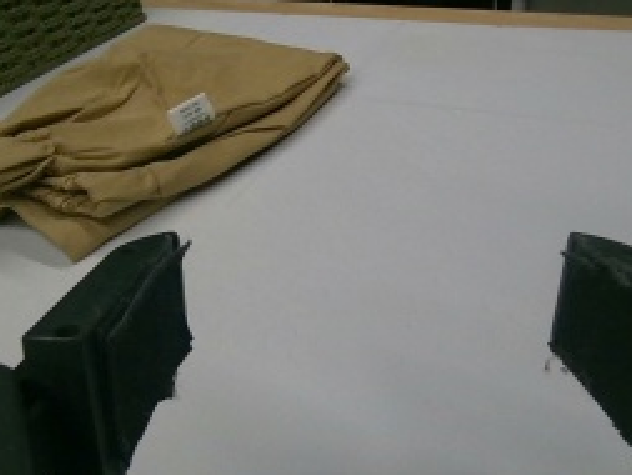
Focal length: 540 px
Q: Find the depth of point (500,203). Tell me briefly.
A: The range from the camera to point (500,203) is 26.2 cm.
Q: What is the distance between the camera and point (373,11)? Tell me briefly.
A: The camera sees point (373,11) at a depth of 53.5 cm.
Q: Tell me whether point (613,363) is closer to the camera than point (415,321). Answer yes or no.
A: Yes.
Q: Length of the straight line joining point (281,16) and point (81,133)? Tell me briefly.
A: The estimated distance from point (81,133) to point (281,16) is 28.0 cm.
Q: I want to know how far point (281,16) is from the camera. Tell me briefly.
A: Measured from the camera, point (281,16) is 51.5 cm away.
